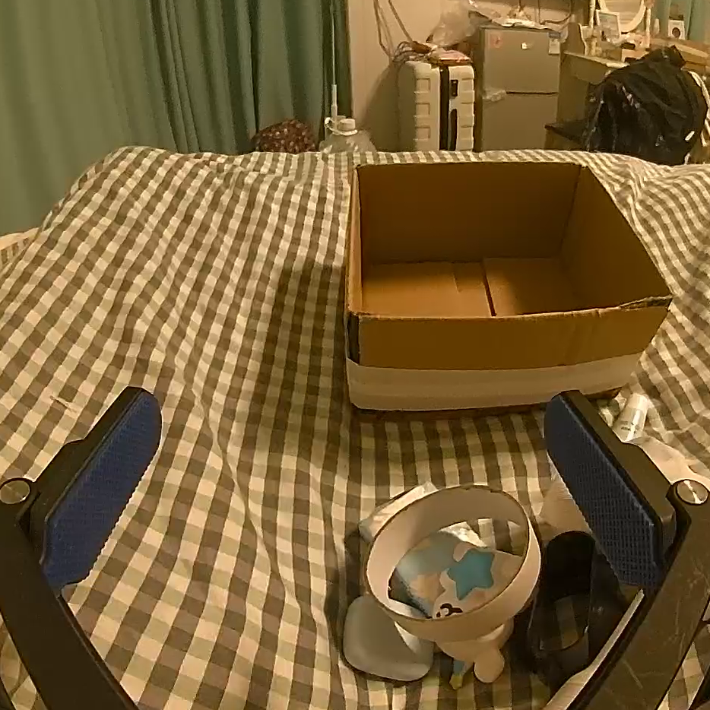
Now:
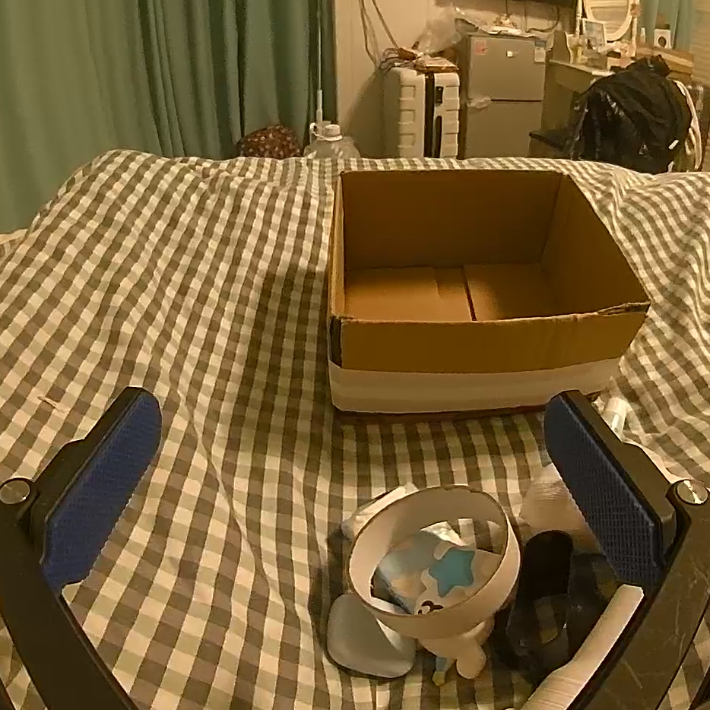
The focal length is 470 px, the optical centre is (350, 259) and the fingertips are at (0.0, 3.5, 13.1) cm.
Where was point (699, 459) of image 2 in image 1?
out of view
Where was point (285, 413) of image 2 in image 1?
[302, 411]
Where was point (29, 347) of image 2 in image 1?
[40, 347]
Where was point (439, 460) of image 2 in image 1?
[459, 458]
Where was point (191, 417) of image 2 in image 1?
[207, 416]
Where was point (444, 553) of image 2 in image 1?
[463, 554]
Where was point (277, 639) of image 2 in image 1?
[292, 643]
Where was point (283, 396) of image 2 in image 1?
[301, 393]
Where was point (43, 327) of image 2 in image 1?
[55, 326]
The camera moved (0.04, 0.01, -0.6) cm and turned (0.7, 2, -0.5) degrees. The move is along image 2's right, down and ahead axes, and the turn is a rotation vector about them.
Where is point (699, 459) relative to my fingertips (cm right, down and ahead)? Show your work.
In image 1: out of view, so can't triangulate
Estimated depth ≈ 21.6 cm
Right of the camera ≈ 22.2 cm
Down from the camera ≈ 12.7 cm
Offset = (right, down, depth) - fingertips = (22.2, 12.7, 21.6) - (0.0, 3.5, 13.1) = (22.2, 9.2, 8.5) cm
Between the fingers? no
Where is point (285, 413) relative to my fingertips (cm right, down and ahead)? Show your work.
In image 1: (302, 411)
Lens distortion: small
Corrected for the turn = (302, 411) rotated by (-0.7, -2, 0.5) degrees = (284, 418)
Shift in y = 418 - 413 = 5 px, too small to triangulate
Estimated depth ≈ 32.3 cm
Right of the camera ≈ -4.7 cm
Down from the camera ≈ 11.1 cm
Offset = (right, down, depth) - fingertips = (-4.7, 11.1, 32.3) - (0.0, 3.5, 13.1) = (-4.7, 7.6, 19.2) cm
Between the fingers? no
